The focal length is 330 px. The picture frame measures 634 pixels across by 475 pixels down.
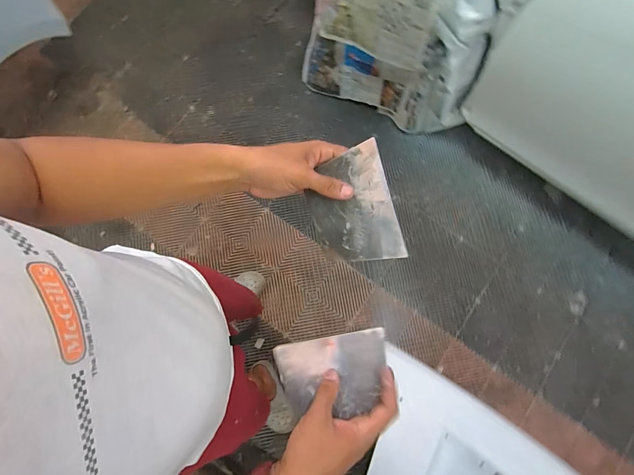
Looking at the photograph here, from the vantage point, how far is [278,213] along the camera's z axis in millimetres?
1509

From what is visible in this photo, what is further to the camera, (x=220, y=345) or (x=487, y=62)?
(x=487, y=62)

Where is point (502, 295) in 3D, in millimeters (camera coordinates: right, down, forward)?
(840, 264, 1493)

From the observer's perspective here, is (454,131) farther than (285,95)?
No

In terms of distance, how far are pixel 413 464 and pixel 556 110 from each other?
49.33 inches

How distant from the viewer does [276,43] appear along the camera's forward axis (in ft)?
5.382

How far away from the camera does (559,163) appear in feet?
4.300

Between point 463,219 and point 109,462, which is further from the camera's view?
point 463,219

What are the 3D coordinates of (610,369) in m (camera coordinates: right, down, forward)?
(1.246, 0.562, 1.401)

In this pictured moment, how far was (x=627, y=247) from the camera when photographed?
4.560 feet

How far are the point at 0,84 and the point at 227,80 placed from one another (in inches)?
41.02

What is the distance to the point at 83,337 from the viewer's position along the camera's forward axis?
22.9cm

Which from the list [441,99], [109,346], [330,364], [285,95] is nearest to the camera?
[109,346]

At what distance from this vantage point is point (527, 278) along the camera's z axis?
1.491 meters

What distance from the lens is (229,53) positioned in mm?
1647

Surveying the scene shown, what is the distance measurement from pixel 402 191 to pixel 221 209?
0.840 m

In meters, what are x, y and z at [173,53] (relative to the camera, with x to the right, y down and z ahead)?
(-0.728, -0.936, 1.679)

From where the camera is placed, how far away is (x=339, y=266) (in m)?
1.470

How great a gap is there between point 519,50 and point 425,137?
537 millimetres

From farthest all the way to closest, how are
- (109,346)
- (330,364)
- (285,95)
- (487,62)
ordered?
(285,95)
(487,62)
(330,364)
(109,346)

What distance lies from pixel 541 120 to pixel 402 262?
75.1cm

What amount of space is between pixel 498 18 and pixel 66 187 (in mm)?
1183

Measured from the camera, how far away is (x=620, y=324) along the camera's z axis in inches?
55.35
